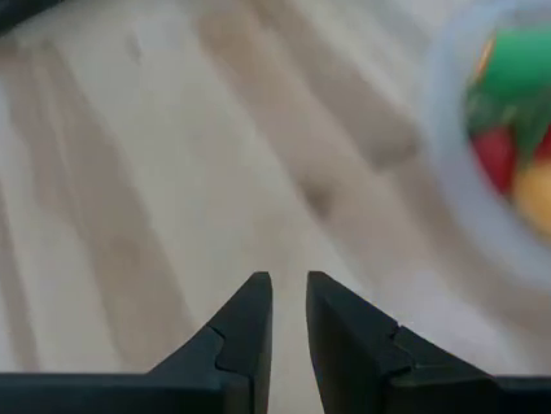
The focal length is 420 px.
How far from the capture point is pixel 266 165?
26.4 centimetres

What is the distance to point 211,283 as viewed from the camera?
23.7cm

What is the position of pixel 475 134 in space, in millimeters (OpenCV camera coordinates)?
(96, -35, 210)

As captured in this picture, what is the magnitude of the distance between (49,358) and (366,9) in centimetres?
30.7

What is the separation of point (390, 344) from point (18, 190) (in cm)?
29.6

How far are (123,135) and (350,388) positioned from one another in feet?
0.859

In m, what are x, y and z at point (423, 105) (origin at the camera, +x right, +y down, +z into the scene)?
(0.090, -0.062, 0.266)

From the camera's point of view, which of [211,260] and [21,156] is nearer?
[211,260]

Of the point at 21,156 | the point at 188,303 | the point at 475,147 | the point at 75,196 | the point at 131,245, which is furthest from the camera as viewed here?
the point at 21,156

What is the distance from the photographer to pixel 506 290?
0.214 meters

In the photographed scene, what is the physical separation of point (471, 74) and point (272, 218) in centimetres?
12.9

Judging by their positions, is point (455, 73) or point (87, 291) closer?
point (455, 73)

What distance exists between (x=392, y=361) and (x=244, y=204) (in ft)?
0.648

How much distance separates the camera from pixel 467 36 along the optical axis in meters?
0.229

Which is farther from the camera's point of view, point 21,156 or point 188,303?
point 21,156

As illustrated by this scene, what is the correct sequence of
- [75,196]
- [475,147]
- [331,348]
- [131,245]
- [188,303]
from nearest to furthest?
[331,348] → [475,147] → [188,303] → [131,245] → [75,196]

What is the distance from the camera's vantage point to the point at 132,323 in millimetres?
233

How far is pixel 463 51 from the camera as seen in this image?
0.735 feet

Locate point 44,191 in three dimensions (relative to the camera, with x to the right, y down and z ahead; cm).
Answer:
(-15.9, -1.1, 28.1)

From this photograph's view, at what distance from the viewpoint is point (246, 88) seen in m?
0.292

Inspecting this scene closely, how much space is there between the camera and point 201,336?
69 millimetres

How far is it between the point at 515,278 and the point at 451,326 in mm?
41

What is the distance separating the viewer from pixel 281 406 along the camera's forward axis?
205 mm
